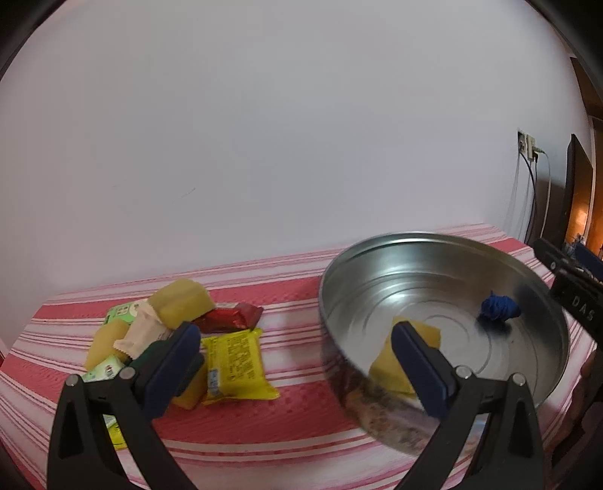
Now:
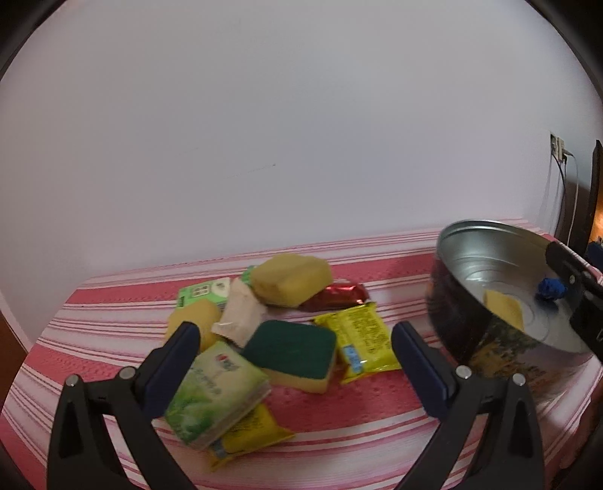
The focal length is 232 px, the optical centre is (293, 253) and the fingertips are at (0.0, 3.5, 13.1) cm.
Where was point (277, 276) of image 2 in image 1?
[161, 302]
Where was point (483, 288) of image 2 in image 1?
[398, 313]
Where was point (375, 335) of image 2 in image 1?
[242, 363]
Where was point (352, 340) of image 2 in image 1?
[219, 365]
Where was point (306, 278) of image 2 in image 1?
[183, 304]
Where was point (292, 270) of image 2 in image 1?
[174, 296]
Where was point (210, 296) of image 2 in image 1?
[125, 316]
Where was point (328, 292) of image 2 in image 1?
[211, 317]
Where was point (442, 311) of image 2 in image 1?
[324, 341]
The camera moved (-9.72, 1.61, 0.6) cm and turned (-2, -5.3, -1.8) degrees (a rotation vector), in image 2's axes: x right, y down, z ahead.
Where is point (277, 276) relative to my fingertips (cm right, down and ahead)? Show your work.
Same point in image 1: (161, 302)
Lens distortion: too large to triangulate
Estimated depth ≈ 20.8 cm
Right of the camera = (x - centre x) · depth / focal length = (277 - 293) · 20.8 / 232 = -1.4 cm
Down from the camera = (y - centre y) · depth / focal length = (276 - 253) · 20.8 / 232 = 2.1 cm
Offset = (right, down, depth) - fingertips = (-1.4, 2.1, 20.8) - (0.0, 3.5, 13.1) = (-1.4, -1.4, 7.7) cm
Would closing now pinch that exact spot? no
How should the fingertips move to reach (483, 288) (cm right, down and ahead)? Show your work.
Same point in image 1: (398, 313)
Lens distortion: too large to triangulate
Estimated depth ≈ 22.8 cm
Right of the camera ≈ 25.0 cm
Down from the camera ≈ 4.6 cm
Offset = (right, down, depth) - fingertips = (25.0, 4.6, 22.8) - (0.0, 3.5, 13.1) = (25.0, 1.1, 9.7) cm
Would closing now pinch that exact spot? no
